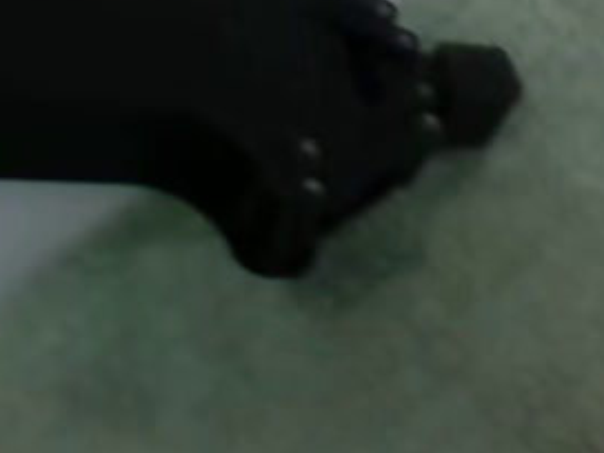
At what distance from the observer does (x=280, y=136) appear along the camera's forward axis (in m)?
0.260

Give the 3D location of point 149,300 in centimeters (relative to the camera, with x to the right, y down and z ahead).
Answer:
(-3.4, 1.7, 29.9)

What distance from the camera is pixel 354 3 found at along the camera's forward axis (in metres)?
0.283

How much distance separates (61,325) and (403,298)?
2.96 inches

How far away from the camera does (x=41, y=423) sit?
28.7 cm

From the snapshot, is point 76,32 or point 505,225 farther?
point 505,225

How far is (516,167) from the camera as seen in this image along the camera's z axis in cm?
31.0

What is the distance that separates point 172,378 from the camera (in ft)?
0.950

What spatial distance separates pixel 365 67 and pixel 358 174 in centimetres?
2.9

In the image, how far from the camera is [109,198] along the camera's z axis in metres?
0.314

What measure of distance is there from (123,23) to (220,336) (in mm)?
76

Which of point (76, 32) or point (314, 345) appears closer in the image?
point (76, 32)

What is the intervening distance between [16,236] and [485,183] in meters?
0.108

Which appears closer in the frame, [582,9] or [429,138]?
[429,138]

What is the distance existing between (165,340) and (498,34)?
11.1 cm

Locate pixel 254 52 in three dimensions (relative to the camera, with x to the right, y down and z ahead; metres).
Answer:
(-0.009, -0.034, 0.264)

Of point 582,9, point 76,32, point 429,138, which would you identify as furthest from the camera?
point 582,9

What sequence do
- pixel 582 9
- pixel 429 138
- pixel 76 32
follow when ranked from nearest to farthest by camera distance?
pixel 76 32
pixel 429 138
pixel 582 9

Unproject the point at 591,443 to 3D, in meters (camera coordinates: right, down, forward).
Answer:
(0.057, 0.043, 0.277)

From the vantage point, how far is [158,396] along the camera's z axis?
0.288 meters

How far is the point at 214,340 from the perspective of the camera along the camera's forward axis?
11.55 inches

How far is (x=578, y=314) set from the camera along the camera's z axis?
0.956ft
